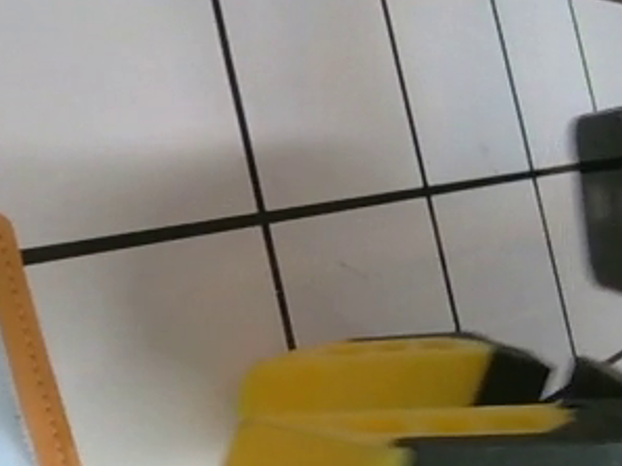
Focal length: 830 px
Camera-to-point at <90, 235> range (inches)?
Approx. 8.0 inches.

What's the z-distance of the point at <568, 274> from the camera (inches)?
Approx. 16.7 inches.

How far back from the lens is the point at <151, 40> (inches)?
Approx. 9.1 inches.

